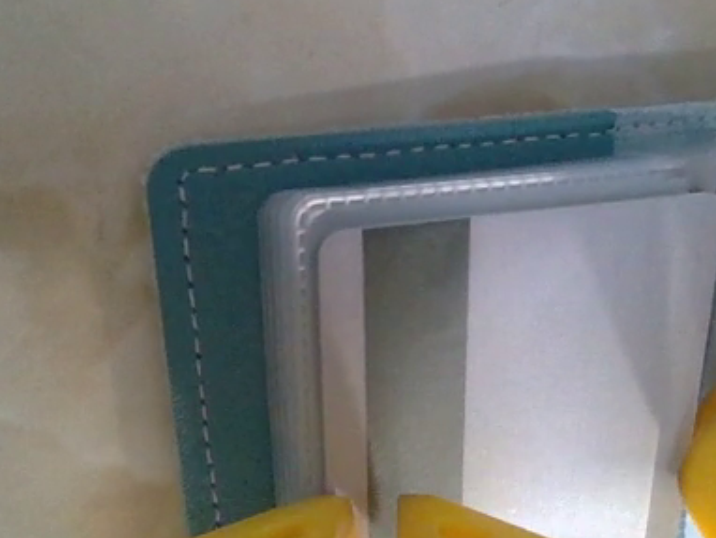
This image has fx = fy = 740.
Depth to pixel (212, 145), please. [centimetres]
7.9 centimetres
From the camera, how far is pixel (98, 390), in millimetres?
84 millimetres
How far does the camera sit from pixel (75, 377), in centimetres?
8.2 centimetres
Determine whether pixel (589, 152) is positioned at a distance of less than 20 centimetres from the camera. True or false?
true
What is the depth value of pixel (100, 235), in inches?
3.1 inches
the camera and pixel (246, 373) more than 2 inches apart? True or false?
true
